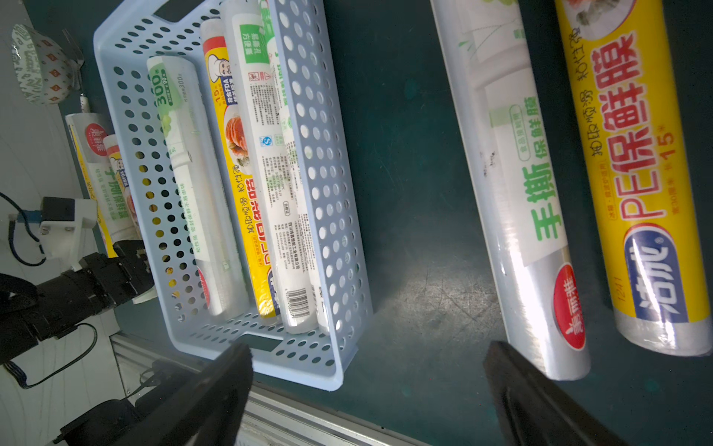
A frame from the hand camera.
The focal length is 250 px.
Is it a move to the right to line the TCP up with the light blue basket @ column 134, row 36? Reply YES or NO.
NO
Which way, up or down in its own camera frame, should the end effector shift to point directly at the light blue basket?
up
What's the depth to the light blue basket in cm?
26.2 cm
